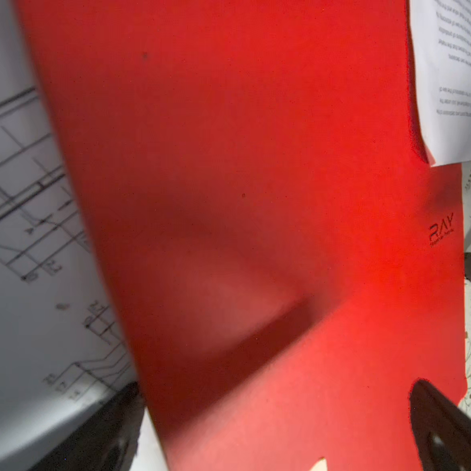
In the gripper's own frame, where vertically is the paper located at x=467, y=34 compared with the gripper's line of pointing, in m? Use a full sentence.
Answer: In the tool frame, the up-or-down offset from the tool line to the paper located at x=467, y=34 is 0.122 m up.
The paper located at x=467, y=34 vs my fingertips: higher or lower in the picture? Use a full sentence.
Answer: In the picture, the paper located at x=467, y=34 appears higher than the fingertips.
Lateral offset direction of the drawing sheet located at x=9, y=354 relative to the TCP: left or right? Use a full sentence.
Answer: With respect to the fingers, the drawing sheet located at x=9, y=354 is located on the left.
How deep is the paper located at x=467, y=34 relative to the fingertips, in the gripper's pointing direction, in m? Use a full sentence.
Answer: Measured along the approach axis, the fingertips are short of the paper located at x=467, y=34 by 0.152 m.
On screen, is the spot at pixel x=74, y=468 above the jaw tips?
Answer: No.
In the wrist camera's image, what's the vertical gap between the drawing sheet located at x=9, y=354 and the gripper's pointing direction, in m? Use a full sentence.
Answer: Aligning the fingers with the drawing sheet located at x=9, y=354, as seen in the wrist camera, takes a vertical move of 0.027 m up.
